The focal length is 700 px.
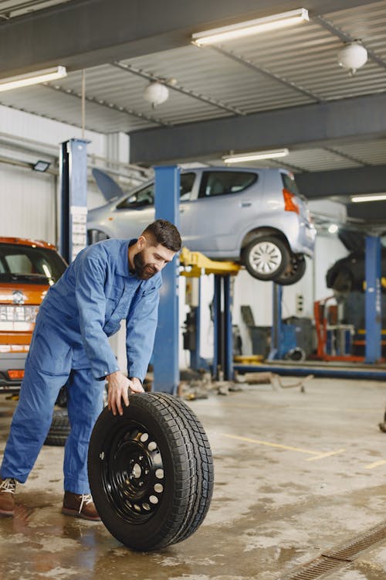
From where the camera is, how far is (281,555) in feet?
10.0

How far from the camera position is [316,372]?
12.0m

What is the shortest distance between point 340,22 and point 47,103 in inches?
201

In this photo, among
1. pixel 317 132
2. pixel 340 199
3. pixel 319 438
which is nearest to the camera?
pixel 319 438

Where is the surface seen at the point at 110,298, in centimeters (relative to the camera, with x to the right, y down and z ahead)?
(-40, 4, 337)

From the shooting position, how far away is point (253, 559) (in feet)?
9.84

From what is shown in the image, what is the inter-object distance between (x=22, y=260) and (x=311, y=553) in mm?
3881

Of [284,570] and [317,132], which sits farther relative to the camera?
[317,132]

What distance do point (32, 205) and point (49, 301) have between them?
8.14 m

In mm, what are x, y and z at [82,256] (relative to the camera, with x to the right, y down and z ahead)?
(-527, -161, 3342)

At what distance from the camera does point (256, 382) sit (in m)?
9.93

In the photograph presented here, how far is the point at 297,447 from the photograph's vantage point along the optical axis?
5695 mm

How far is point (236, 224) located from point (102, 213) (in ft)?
6.81

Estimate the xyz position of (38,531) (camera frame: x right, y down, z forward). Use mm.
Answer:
(-739, 1158, 3348)

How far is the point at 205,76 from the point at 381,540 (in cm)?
792

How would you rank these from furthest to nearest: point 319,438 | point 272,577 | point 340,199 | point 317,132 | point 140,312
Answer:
point 340,199 > point 317,132 > point 319,438 > point 140,312 > point 272,577

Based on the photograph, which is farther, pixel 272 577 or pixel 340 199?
pixel 340 199

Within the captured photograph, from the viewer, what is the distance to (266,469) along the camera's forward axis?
15.9 feet

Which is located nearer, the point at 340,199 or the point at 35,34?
the point at 35,34

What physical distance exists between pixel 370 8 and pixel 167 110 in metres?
4.59

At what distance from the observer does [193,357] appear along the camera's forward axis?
1075 centimetres

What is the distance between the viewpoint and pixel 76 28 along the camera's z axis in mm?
6781

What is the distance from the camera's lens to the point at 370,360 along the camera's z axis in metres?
14.1
